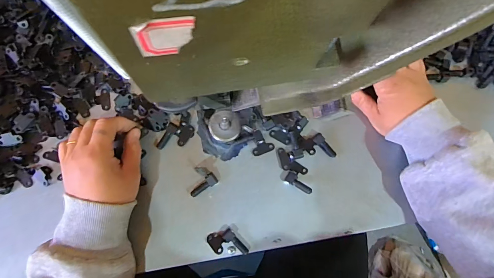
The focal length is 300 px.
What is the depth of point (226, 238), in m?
0.34
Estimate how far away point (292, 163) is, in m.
0.37
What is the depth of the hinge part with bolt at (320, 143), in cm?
37.4
